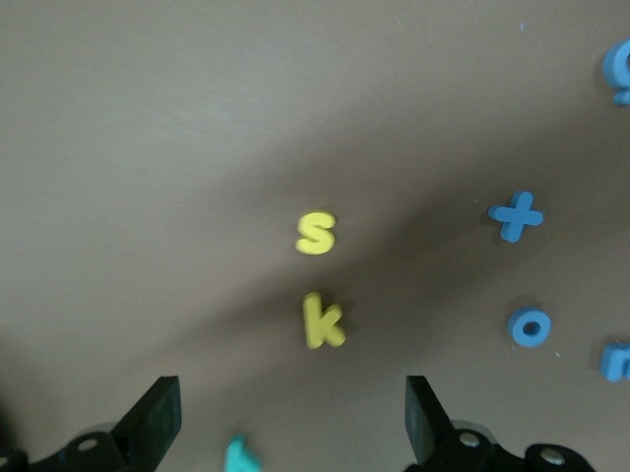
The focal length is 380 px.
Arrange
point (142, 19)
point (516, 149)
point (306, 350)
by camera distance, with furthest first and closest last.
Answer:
point (306, 350)
point (516, 149)
point (142, 19)

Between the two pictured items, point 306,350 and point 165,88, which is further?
point 306,350

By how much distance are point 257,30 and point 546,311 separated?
24.1 cm

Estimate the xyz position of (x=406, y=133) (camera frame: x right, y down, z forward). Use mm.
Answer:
(49, -60, 212)

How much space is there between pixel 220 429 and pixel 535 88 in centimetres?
28.5

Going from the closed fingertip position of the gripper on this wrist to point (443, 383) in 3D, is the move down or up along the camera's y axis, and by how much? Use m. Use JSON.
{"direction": "down", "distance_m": 0.033}

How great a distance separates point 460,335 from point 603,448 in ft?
0.48

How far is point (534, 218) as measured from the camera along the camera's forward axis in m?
0.22

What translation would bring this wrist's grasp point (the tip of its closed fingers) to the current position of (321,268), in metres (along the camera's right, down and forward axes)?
(0.012, -0.045, 0.066)

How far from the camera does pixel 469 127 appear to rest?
21.3 centimetres

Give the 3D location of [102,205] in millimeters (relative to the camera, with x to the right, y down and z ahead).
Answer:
(-122, -20, 215)

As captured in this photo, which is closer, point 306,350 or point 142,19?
point 142,19

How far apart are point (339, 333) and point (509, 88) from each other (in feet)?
0.56

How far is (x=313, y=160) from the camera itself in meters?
0.21

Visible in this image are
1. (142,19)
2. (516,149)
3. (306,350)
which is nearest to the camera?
(142,19)

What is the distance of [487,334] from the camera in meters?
0.25

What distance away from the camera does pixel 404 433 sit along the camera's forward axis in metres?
0.26

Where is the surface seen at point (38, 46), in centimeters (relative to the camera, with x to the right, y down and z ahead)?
(-14.2, -9.9, 19.3)

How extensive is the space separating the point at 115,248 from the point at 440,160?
19.4cm

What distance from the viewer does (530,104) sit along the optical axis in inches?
8.32

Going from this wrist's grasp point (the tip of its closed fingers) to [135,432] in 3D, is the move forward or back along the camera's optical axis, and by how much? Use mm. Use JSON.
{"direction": "back", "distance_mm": 50}

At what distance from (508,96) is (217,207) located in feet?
0.57

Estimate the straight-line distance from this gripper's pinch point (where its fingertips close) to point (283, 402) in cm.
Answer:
10.0

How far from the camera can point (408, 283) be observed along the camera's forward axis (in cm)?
23.5

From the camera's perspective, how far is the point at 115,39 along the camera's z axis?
19.3 centimetres

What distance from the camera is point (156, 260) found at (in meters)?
0.22

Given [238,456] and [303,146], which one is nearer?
[303,146]
